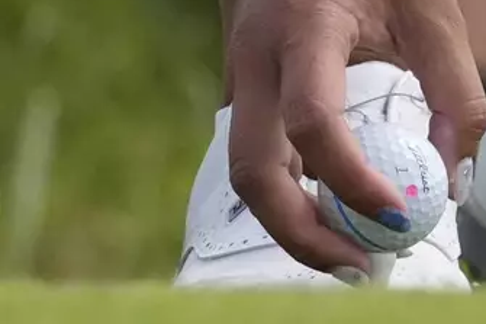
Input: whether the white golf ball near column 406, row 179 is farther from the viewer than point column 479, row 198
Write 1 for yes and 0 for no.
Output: 0
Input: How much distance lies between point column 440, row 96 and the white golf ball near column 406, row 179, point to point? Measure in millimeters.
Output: 32
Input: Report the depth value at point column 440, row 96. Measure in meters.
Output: 0.954
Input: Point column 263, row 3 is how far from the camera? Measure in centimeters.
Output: 95.6
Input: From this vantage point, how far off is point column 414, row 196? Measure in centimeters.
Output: 96.6
